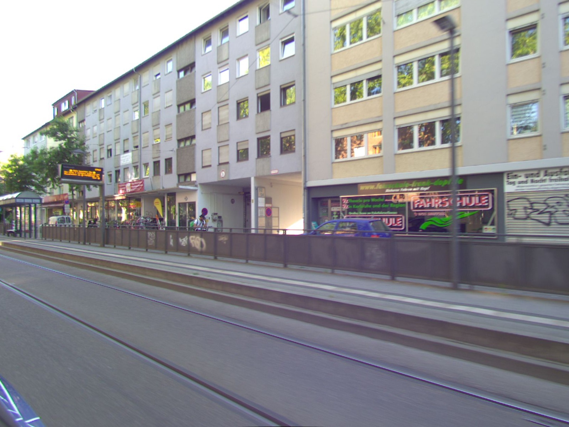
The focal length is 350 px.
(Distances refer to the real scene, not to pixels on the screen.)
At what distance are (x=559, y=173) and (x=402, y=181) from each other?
5.69m

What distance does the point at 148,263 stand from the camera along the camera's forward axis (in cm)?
971

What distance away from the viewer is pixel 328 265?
26.4 feet

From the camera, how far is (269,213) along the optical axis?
2350cm

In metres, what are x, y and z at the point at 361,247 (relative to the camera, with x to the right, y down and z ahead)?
(1.62, 0.69, 7.43)

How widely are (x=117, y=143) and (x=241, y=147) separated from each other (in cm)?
1948

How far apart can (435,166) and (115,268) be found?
12.8 metres

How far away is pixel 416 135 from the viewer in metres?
15.8

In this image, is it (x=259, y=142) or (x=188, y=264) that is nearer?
(x=188, y=264)

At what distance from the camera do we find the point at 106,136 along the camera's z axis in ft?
126

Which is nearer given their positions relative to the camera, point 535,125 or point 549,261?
point 549,261

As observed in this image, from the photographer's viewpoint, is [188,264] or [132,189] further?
[132,189]

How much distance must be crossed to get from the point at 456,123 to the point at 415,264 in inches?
100

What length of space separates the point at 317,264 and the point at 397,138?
33.6 feet

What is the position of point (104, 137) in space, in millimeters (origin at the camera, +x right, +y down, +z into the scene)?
(-19668, -8094, 38665)

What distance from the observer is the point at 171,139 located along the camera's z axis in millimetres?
29252

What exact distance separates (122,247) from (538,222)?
16.1 m

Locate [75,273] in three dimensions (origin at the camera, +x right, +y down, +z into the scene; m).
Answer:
(-5.96, 1.66, 10.10)

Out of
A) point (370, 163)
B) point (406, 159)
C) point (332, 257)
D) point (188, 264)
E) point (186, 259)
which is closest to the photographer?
point (332, 257)

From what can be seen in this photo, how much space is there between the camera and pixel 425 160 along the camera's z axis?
15434 mm

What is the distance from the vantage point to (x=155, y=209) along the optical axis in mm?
33497

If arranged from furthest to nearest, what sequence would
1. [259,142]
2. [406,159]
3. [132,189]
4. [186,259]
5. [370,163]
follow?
[132,189]
[259,142]
[370,163]
[406,159]
[186,259]

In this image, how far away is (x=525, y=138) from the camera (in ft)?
42.7
